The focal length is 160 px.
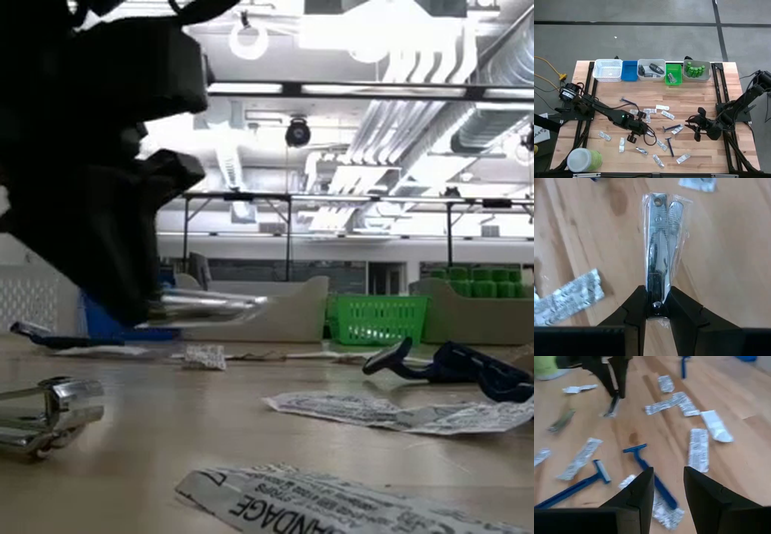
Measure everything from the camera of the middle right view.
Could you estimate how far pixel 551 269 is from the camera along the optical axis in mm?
151

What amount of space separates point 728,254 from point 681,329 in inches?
3.31

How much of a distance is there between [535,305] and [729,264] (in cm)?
18.2

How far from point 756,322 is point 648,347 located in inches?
3.44

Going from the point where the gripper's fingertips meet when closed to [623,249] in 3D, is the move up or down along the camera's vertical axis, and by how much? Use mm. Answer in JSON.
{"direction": "up", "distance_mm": 36}

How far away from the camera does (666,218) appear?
0.103 metres

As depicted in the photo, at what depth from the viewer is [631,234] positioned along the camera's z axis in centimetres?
14.3

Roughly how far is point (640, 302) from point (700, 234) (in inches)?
3.34

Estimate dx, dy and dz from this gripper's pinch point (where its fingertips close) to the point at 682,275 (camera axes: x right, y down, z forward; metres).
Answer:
(0.022, -0.013, 0.025)

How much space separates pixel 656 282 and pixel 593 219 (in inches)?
3.71

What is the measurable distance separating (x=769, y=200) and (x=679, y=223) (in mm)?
82

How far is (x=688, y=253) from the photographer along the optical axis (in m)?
0.136

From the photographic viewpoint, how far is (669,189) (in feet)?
0.464

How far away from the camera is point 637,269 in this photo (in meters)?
0.140

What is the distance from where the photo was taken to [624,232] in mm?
144

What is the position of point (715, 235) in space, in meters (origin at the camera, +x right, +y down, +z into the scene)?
(0.052, -0.026, 0.134)

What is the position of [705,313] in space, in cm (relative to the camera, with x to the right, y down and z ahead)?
(2.3, 2.0, 7.0)

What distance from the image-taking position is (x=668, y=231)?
0.103m

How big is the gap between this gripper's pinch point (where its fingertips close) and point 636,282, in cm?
3.5

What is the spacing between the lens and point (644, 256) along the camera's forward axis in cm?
14.0

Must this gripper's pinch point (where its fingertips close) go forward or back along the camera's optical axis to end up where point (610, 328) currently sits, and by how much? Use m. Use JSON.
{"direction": "back", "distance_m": 0.074}

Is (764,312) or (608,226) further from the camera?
(608,226)

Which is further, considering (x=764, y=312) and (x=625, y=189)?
(x=625, y=189)

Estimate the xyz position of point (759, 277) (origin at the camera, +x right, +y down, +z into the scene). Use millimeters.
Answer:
(82, 8, 128)
